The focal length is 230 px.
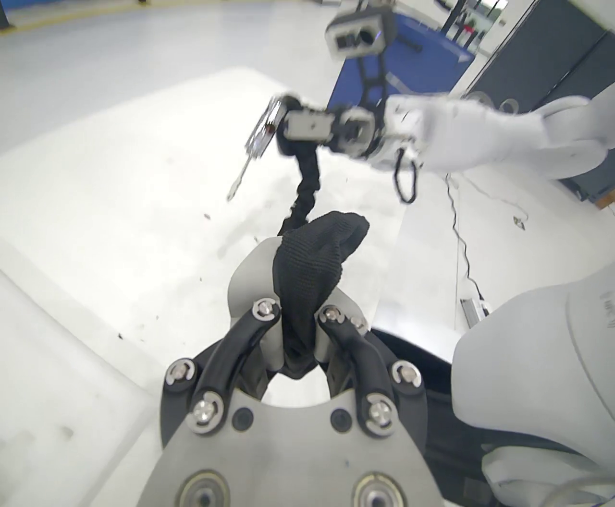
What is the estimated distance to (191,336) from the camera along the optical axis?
0.835 ft

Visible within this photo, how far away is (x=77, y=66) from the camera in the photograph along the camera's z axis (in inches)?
53.66

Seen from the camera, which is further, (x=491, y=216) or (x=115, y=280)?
(x=491, y=216)

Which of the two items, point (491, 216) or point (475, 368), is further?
point (491, 216)

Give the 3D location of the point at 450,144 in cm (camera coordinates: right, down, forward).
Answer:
(21.3, -15.3, 30.1)

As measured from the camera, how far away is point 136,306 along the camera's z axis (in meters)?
0.254

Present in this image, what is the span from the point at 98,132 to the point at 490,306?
68.36 inches

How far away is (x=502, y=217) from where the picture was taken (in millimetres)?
1978

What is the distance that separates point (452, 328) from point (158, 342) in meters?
1.372

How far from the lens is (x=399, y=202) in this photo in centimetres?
50.3

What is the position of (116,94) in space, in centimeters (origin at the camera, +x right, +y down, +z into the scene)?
(-109.3, -100.2, 132.8)

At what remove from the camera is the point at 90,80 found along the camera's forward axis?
132.6 centimetres

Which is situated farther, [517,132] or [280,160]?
[280,160]

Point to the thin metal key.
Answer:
(239,179)

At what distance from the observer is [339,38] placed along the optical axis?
0.759 feet

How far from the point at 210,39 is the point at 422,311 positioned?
2975mm

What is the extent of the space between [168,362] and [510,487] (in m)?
0.443

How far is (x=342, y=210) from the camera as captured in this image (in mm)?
439
